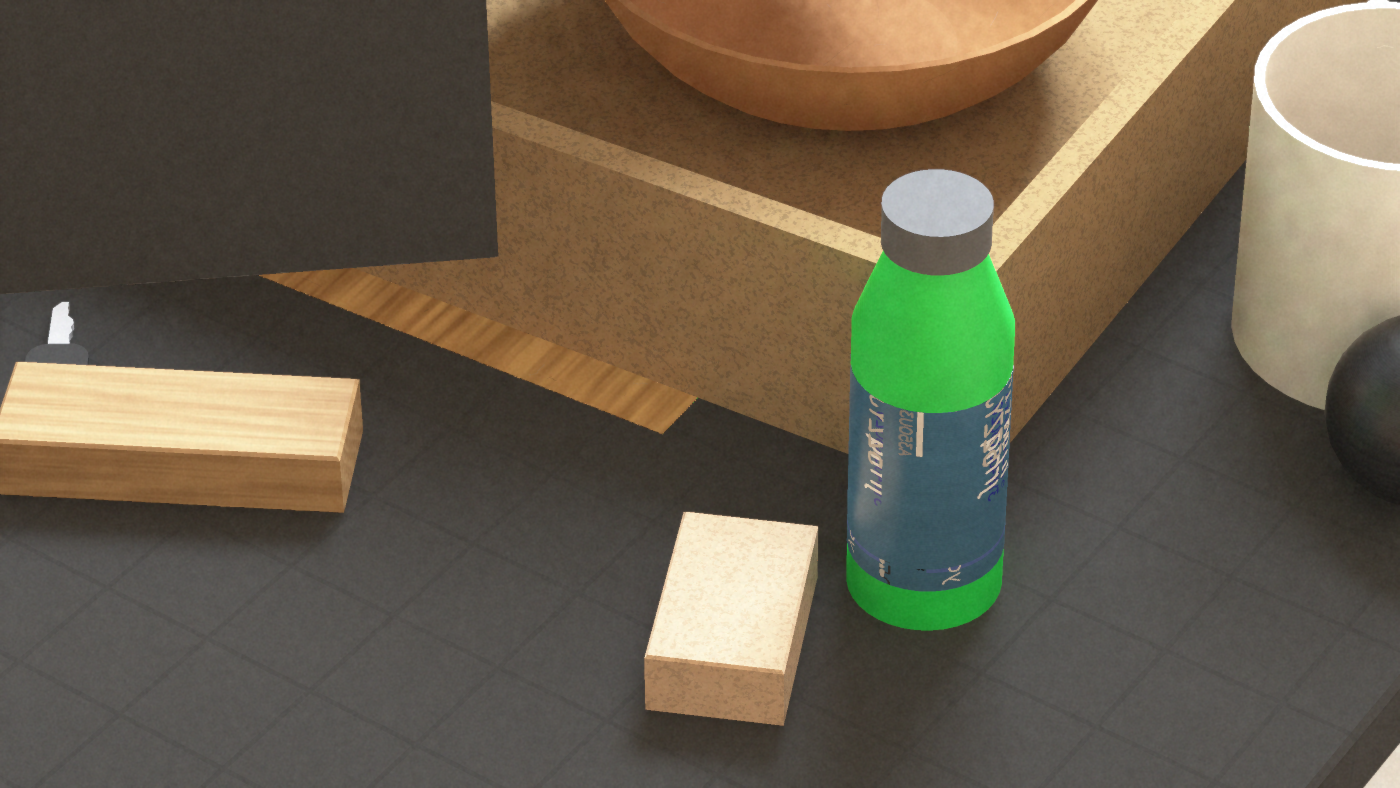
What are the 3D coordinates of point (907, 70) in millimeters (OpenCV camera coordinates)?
(64, -100, 1308)

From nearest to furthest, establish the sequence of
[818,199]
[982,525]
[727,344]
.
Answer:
[982,525] → [727,344] → [818,199]

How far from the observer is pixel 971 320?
1.134m

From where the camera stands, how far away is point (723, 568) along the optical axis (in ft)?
3.891

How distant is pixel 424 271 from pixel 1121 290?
21.6 cm

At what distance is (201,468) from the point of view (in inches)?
48.42

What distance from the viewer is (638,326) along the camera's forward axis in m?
1.273

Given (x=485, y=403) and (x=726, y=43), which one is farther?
(x=726, y=43)

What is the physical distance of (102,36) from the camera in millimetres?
1054

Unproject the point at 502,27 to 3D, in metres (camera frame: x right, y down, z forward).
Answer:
(-0.067, -0.124, 1.424)

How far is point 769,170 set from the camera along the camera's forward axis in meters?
1.360

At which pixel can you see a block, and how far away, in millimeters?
(179, 436), 1231 millimeters

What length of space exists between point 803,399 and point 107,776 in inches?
9.45

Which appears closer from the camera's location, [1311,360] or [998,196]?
[1311,360]

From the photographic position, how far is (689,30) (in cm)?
140.7

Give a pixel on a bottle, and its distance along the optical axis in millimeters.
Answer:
(930,410), 1145 millimeters

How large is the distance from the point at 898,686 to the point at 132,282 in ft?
0.801

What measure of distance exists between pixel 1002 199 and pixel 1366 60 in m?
0.130

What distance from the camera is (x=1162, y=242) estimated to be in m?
1.322
